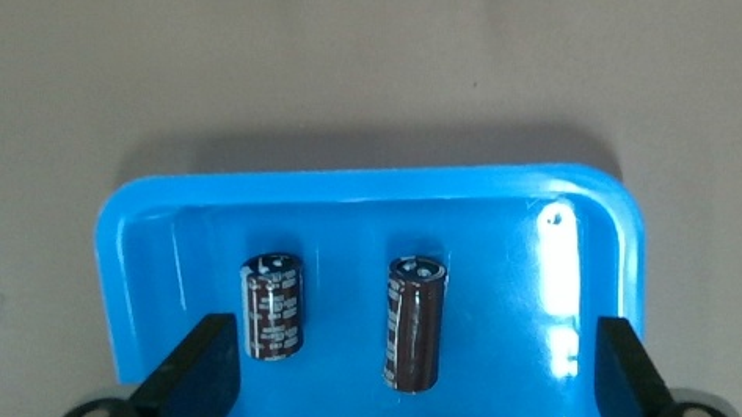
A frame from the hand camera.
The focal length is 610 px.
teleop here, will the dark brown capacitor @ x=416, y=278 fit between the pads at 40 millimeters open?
Yep
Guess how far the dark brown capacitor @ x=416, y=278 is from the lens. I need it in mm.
292
